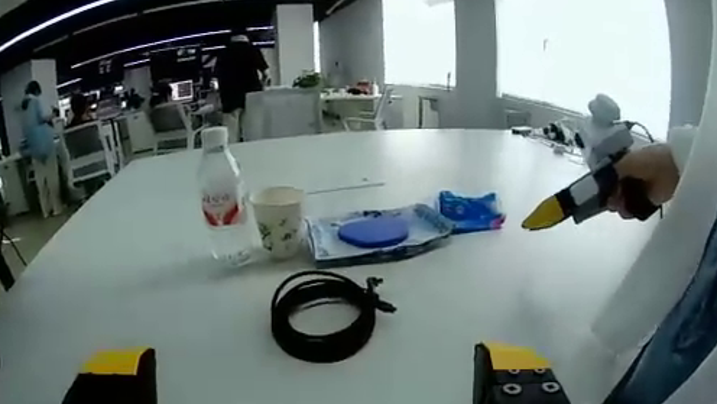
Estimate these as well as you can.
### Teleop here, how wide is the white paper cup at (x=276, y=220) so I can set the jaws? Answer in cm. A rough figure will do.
6 cm

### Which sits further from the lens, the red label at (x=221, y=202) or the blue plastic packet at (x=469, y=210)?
the blue plastic packet

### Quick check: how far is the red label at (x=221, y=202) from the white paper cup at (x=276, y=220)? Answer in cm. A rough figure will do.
7 cm

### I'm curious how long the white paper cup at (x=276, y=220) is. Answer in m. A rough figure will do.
0.10 m

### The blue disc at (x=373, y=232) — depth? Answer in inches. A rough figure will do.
17 in

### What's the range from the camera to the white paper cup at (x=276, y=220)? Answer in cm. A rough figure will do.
37 cm

